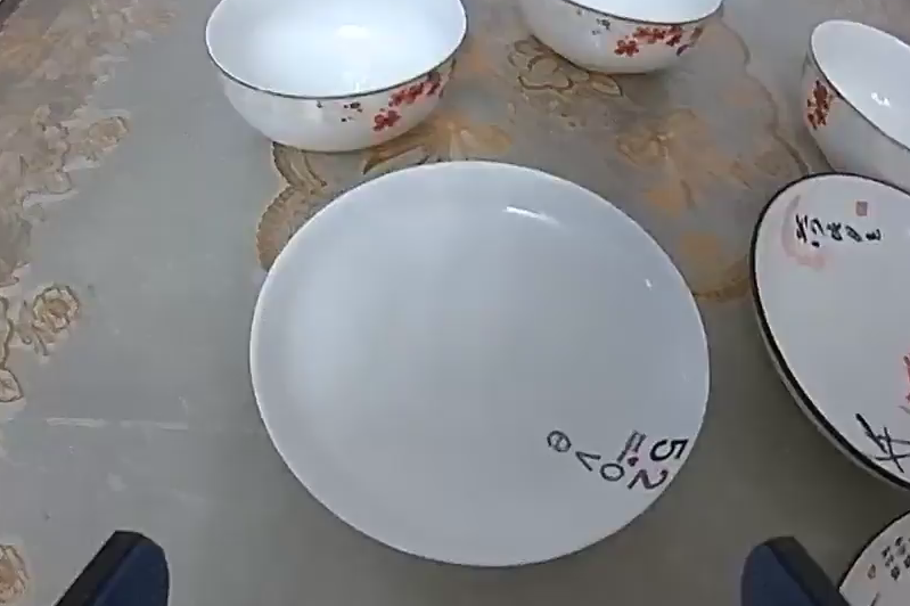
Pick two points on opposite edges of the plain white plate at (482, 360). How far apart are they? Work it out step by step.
Physical size ~ 17.5 cm
Edges: (251, 363), (707, 363)
Size in pixels = 707 - 251 = 456 px
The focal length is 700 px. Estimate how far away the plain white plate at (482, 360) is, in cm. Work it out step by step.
Distance from the camera = focal length * physical size / size in pixels = 700 * 17.5 / 456 = 26.9 cm
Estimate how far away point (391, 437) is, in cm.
27.0
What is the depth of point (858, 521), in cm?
26.1
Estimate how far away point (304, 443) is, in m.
0.245
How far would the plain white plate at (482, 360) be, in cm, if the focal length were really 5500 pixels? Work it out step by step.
Distance from the camera = focal length * physical size / size in pixels = 5500 * 17.5 / 456 = 211.1 cm
